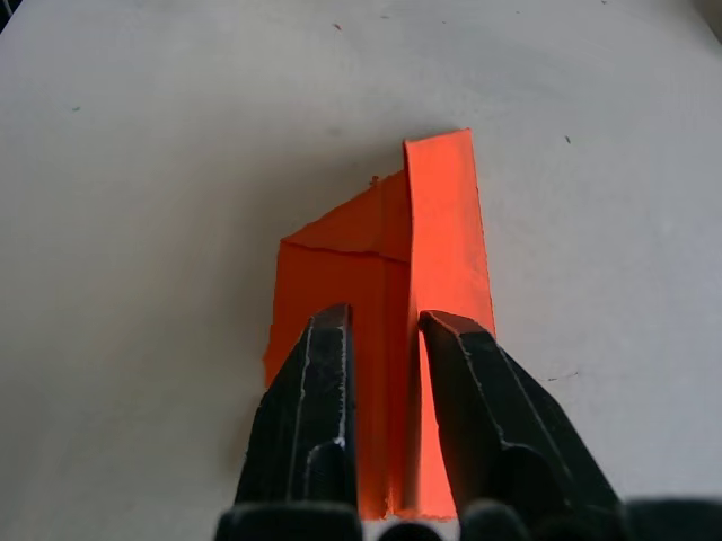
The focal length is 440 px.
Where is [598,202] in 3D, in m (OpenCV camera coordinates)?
(0.094, -0.026, 0.173)

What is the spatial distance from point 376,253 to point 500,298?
4.5 centimetres

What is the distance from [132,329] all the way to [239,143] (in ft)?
0.22

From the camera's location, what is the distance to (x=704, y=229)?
0.18 m

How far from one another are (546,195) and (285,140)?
0.10 meters

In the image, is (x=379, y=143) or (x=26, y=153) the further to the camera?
(x=379, y=143)

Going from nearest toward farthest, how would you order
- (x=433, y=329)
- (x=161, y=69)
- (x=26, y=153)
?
(x=433, y=329) < (x=26, y=153) < (x=161, y=69)

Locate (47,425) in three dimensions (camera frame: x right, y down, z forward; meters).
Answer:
(-0.064, 0.033, 0.090)

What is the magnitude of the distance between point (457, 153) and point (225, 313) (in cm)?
9.7

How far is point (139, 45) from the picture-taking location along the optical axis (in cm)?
15.0

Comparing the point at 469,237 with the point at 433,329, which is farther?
the point at 469,237

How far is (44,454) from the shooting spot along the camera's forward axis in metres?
0.09

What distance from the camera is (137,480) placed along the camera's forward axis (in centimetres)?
9.0

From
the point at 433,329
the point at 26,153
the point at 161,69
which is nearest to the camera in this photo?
the point at 433,329

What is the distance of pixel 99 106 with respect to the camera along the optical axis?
0.437 feet

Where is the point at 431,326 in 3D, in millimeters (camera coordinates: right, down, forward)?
(15, 13, 96)

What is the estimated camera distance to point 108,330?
10.2 cm

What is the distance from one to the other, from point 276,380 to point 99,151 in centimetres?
9.8

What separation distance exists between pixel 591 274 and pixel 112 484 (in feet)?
0.50

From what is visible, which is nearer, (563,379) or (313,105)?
(563,379)

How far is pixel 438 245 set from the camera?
0.13m

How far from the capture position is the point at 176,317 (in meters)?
0.11

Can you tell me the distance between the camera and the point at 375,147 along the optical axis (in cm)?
15.7
